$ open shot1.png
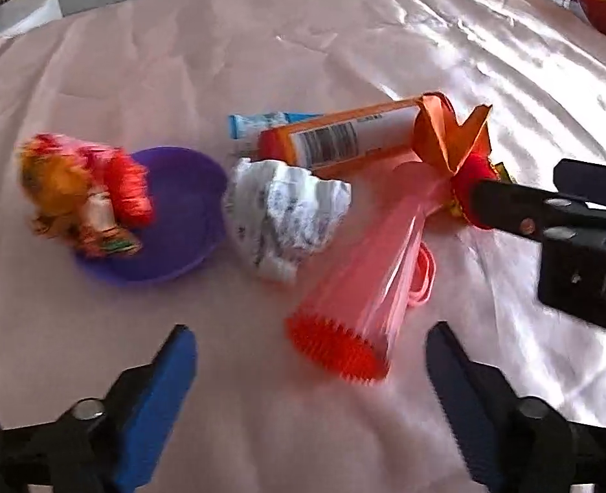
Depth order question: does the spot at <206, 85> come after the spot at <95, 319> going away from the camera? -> Yep.
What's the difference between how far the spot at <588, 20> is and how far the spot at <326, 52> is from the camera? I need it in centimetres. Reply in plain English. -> Depth-wise, the spot at <588, 20> exceeds the spot at <326, 52> by 10.2 cm.
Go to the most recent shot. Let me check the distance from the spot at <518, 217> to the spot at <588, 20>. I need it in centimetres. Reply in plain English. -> The spot at <518, 217> and the spot at <588, 20> sit about 48.8 cm from each other.
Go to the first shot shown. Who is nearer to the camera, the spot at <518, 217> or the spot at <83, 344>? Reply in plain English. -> Of the spot at <518, 217> and the spot at <83, 344>, the one in front from the camera's view is the spot at <518, 217>.
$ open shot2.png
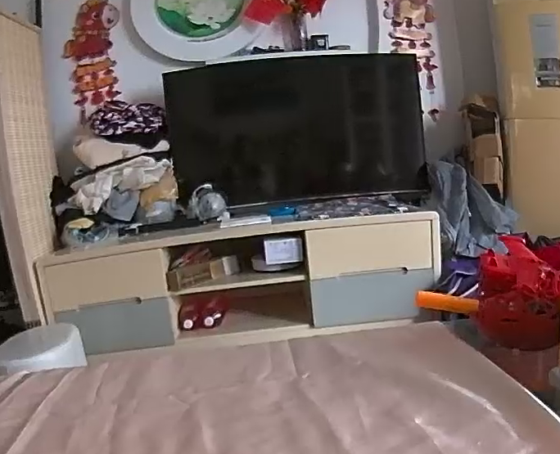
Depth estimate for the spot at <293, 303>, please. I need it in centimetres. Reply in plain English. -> The scene depth at the spot at <293, 303> is 194.8 cm.
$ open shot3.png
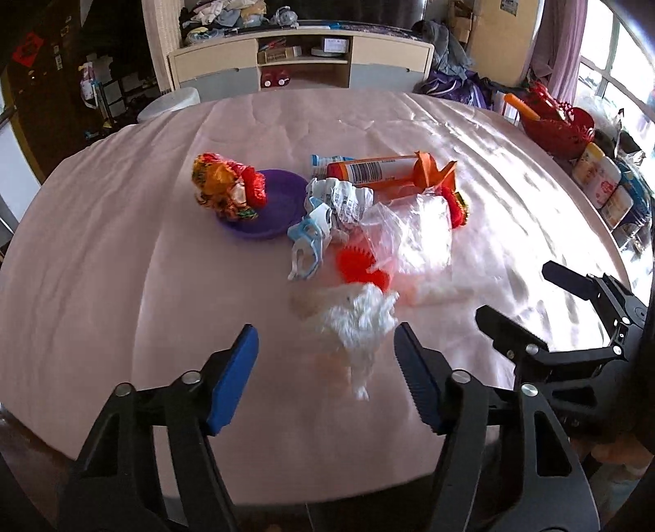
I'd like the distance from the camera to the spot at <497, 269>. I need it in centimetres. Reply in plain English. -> The distance between the lens and the spot at <497, 269> is 17.2 cm.
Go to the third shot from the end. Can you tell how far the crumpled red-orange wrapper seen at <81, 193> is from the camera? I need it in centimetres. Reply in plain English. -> From the lens, the crumpled red-orange wrapper seen at <81, 193> is about 12.7 cm away.
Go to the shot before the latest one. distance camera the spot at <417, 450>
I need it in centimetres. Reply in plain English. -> The spot at <417, 450> lies at roughly 42.1 cm from the camera.
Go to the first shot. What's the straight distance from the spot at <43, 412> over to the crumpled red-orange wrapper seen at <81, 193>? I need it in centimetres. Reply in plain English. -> The direct distance between the spot at <43, 412> and the crumpled red-orange wrapper seen at <81, 193> works out to 8.5 cm.
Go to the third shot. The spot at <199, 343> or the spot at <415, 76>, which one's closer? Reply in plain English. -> Between the spot at <415, 76> and the spot at <199, 343>, the one that comes first in depth is the spot at <199, 343>.
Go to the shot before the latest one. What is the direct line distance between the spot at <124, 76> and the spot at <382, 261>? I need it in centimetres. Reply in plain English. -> The estimated distance from the spot at <382, 261> to the spot at <124, 76> is 141.0 cm.
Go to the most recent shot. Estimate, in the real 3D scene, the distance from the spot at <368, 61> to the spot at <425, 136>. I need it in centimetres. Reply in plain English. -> The distance from the spot at <368, 61> to the spot at <425, 136> is 120.8 cm.
